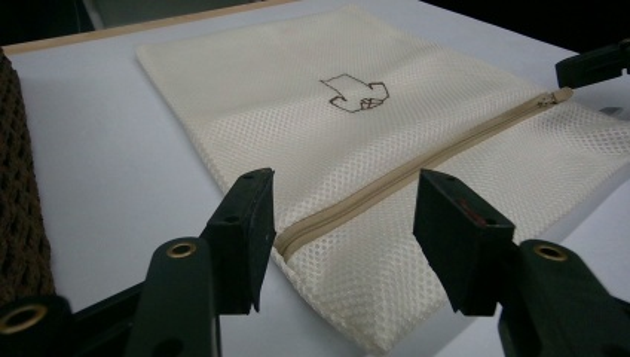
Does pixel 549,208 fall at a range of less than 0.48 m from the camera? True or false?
True.
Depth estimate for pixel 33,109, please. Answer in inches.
About 10.6 in from the camera.
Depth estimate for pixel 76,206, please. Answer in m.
Looks like 0.200 m.
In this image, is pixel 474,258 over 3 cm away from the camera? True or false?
True.
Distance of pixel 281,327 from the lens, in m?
Close to 0.154 m.
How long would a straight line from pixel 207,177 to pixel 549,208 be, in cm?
Roughly 23.4 cm.
